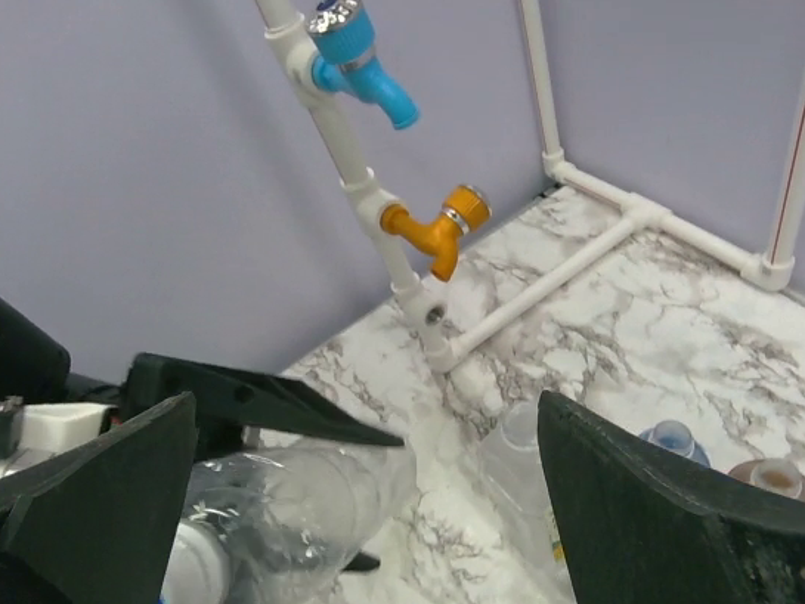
Operator: To slide the white cap at x=197, y=572 away from the small bottle at x=669, y=434, which way should I push it, left or right, from the camera's view?
Robot: Left.
Operator: In a swap of the small bottle at x=669, y=434 and the white cap at x=197, y=572, is the small bottle at x=669, y=434's trip across the image toward the right or left?
Robot: Left.
Operator: If a fog effect that thickens with distance were added to this image, which of the white cap at x=197, y=572 or the small bottle at x=669, y=434 would stay more clearly visible?
Robot: The white cap.
